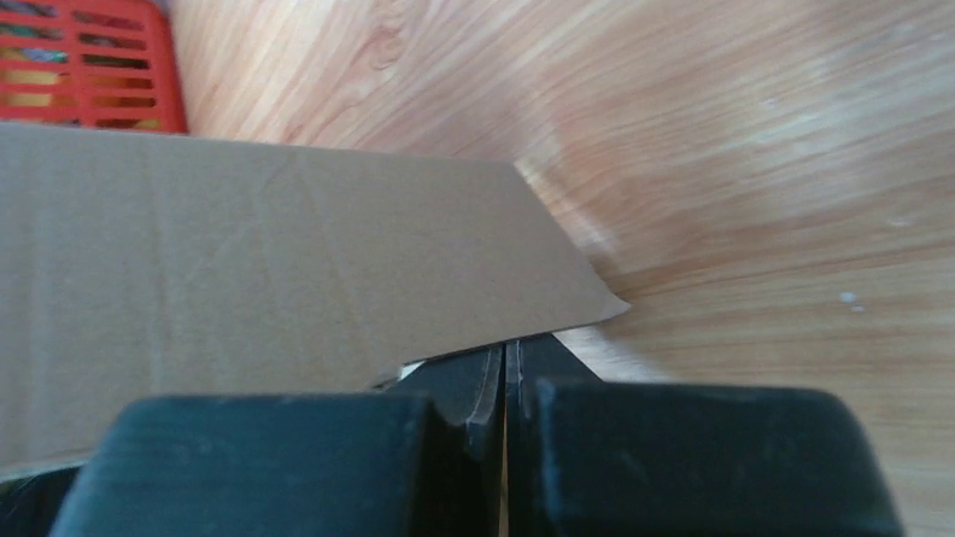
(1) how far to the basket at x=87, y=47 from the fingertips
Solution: 39.7 cm
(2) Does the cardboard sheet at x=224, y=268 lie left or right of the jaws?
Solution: Left
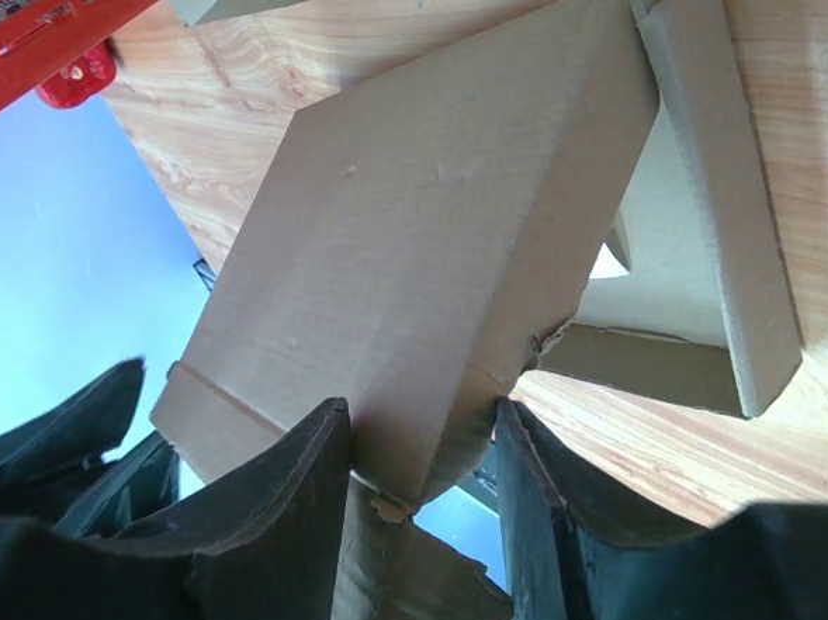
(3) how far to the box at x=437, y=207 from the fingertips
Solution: 5.5 cm
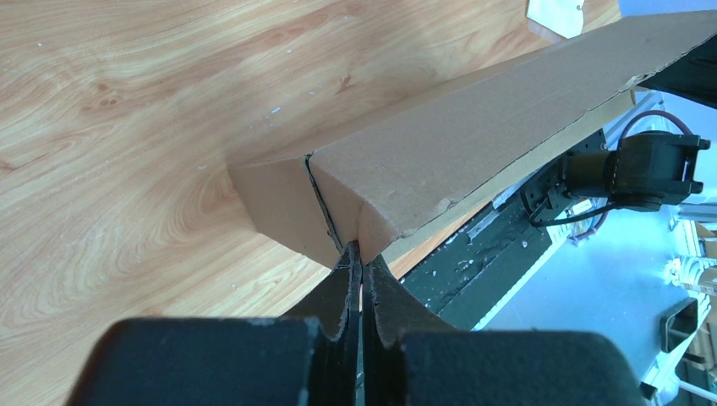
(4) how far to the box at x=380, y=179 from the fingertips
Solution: 3.1 cm
